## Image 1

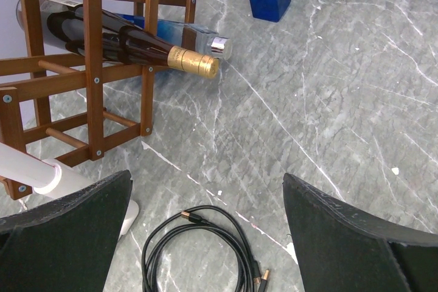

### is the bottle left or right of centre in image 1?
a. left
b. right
a. left

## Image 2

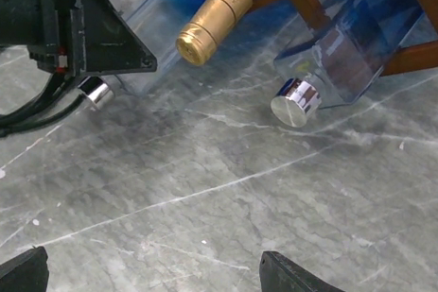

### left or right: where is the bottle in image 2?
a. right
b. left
a. right

